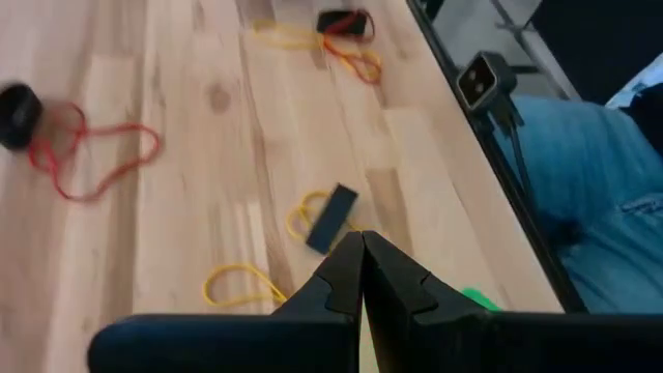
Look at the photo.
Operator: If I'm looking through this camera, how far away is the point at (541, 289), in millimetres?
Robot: Its depth is about 275 millimetres.
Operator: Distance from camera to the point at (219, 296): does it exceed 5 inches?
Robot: Yes.
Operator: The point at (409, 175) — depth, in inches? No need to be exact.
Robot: Somewhere near 12 inches.
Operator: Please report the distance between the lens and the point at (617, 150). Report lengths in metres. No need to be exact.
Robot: Somewhere near 0.47 metres.
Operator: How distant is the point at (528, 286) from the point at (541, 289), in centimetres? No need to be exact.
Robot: Around 1 centimetre.
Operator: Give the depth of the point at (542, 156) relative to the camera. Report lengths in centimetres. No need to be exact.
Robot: The camera is 47 centimetres from the point at (542, 156).
